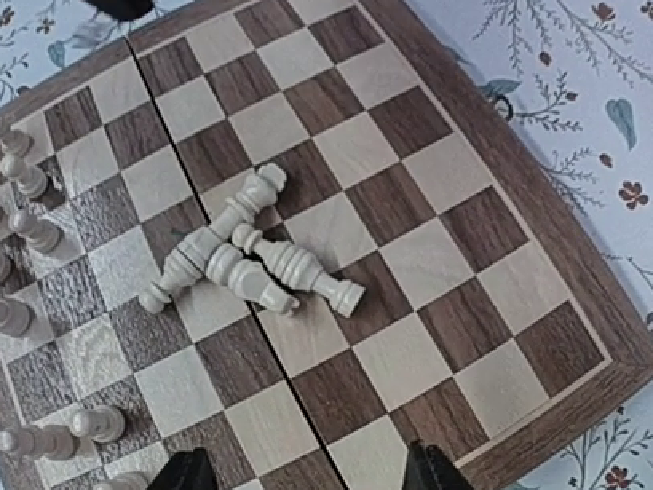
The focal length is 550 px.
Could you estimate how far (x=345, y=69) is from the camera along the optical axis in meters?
0.258

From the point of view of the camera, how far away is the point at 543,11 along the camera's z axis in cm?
29.3

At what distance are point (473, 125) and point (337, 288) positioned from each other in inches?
4.01

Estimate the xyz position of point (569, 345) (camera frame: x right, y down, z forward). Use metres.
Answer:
(0.101, 0.043, 0.210)

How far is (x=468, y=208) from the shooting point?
9.12 inches

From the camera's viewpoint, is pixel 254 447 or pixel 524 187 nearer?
pixel 254 447

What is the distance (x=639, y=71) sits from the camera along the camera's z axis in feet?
0.909

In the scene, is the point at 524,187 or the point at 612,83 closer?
the point at 524,187

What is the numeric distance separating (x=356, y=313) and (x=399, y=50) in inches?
5.26

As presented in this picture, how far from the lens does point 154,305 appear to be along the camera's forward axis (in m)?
0.213

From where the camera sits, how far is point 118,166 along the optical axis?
24.8cm

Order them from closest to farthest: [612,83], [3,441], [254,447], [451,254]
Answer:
[3,441], [254,447], [451,254], [612,83]

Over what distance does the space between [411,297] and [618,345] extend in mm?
94

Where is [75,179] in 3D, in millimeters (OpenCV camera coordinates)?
(-123, -31, 247)

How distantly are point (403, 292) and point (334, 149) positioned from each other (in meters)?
0.072

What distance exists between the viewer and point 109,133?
0.833 feet

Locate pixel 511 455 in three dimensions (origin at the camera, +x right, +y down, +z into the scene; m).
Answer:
(0.073, 0.084, 0.198)

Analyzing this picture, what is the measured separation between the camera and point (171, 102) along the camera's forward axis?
0.843ft

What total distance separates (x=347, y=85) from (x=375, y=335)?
120 mm

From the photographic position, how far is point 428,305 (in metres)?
0.219

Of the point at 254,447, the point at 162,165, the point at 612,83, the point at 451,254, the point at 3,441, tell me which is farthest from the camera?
the point at 612,83

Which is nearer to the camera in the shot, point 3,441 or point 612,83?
point 3,441

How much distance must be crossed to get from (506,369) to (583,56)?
0.191 metres
